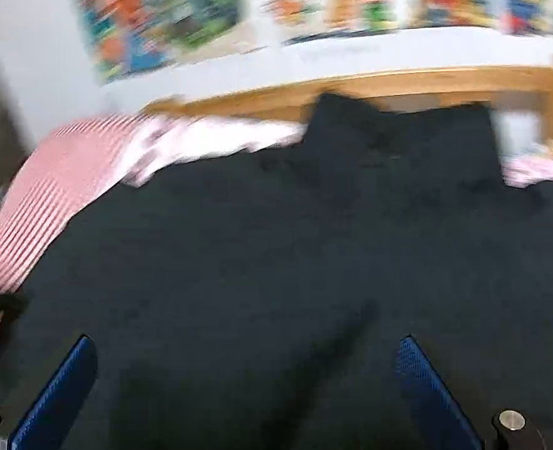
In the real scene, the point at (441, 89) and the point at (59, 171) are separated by 76 cm, point to point.
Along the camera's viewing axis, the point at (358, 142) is 34 cm out.
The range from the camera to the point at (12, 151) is 123 cm.
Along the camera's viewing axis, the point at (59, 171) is 40 cm out.
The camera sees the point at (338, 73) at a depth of 85 cm.
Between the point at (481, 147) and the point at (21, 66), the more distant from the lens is the point at (21, 66).
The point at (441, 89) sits 76 cm from the camera.
